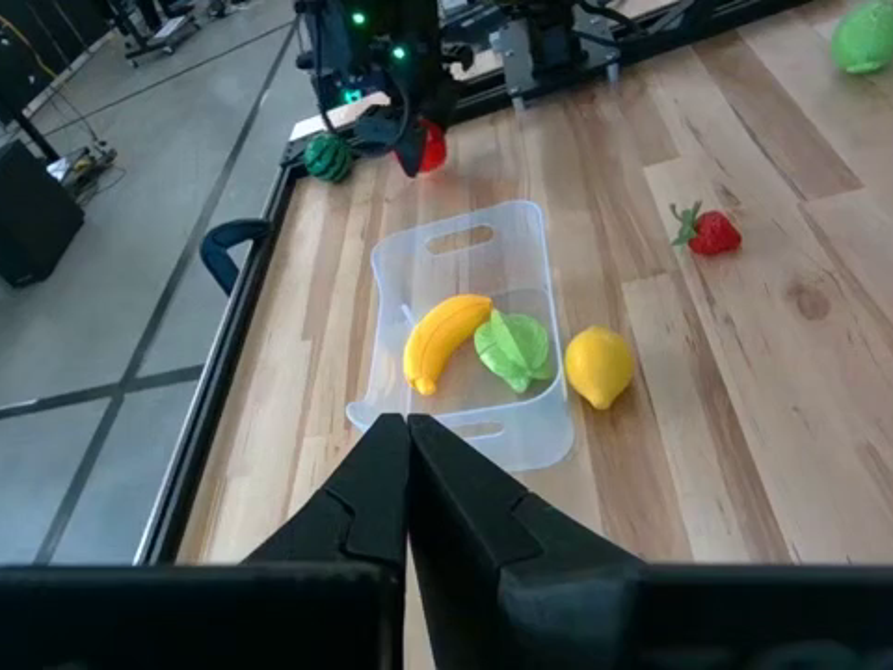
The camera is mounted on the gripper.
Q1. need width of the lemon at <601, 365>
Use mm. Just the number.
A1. 48

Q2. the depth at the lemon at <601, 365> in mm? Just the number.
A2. 393

